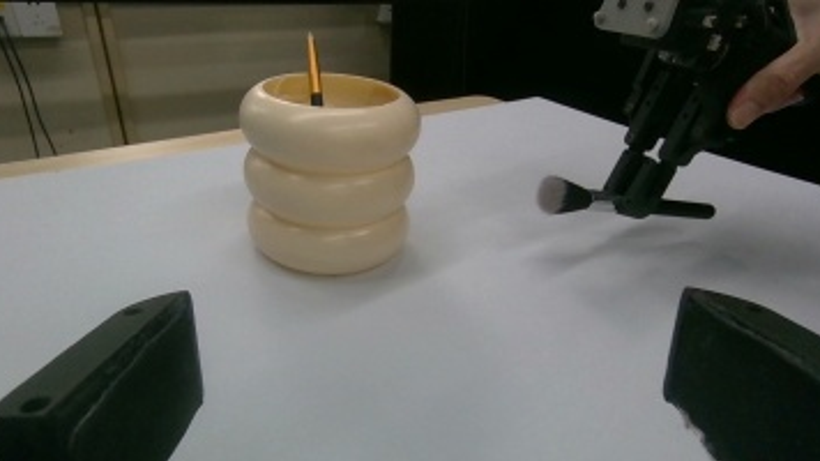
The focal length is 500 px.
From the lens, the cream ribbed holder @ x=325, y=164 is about 25.8 centimeters away.
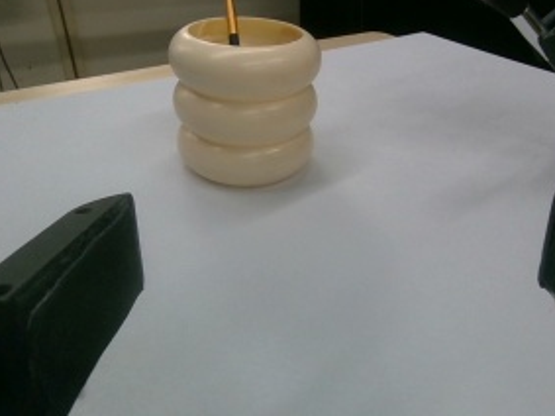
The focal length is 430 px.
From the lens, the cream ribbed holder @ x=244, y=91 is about 26.0 centimeters away.
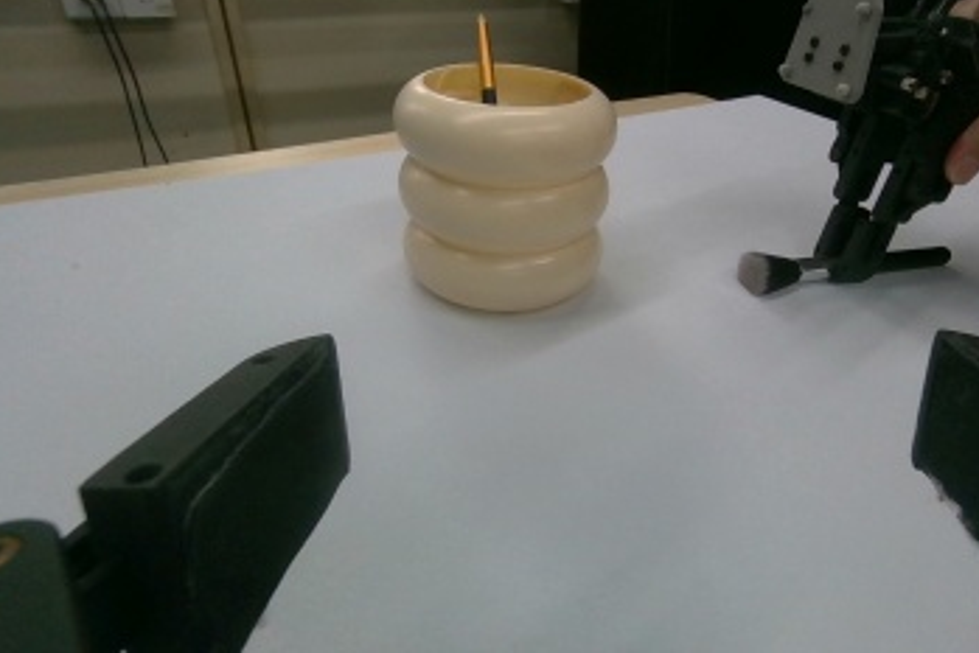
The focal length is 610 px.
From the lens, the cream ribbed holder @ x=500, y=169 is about 25.3 centimeters away.
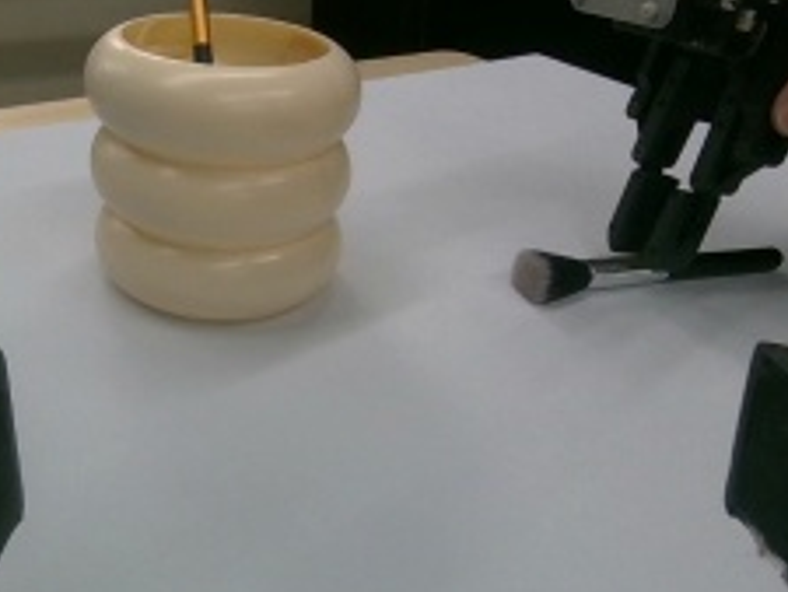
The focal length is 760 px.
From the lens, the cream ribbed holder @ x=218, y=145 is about 25.5 centimeters away.
